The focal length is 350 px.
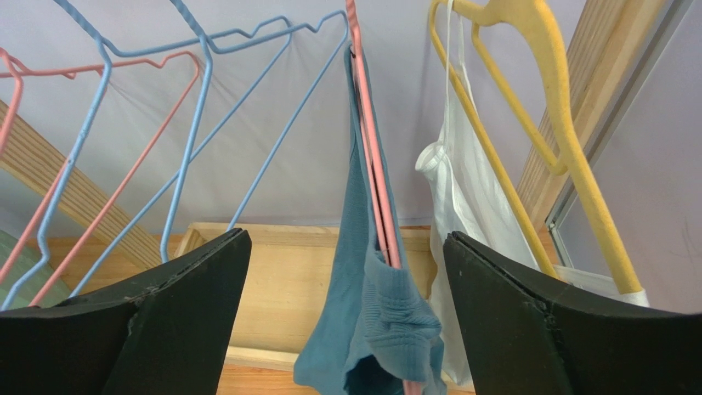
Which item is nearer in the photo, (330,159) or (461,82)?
(461,82)

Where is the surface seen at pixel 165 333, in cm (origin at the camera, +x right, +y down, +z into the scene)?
(-4.4, 3.3, 8.5)

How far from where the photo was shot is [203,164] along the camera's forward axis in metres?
0.602

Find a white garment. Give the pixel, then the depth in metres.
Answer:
(462, 206), 0.359 metres

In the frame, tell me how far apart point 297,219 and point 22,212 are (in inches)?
22.32

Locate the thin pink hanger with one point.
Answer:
[375, 164]

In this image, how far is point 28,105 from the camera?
20.23 inches

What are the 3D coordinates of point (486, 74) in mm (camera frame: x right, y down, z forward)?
(184, -159, 460)

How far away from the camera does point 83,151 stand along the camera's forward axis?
0.583 metres

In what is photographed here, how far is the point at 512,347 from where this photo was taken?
0.289ft

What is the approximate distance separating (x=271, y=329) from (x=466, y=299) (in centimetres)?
53.0

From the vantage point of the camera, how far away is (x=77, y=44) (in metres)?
0.435

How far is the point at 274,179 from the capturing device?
63.1cm

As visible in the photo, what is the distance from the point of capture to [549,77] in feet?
0.619

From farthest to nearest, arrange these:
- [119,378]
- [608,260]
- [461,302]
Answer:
[608,260], [461,302], [119,378]

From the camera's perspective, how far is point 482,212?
0.337 metres

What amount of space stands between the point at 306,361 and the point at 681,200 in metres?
0.495

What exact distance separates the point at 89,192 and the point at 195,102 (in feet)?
0.589

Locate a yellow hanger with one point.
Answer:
(552, 90)

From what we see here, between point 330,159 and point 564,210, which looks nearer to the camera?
point 330,159
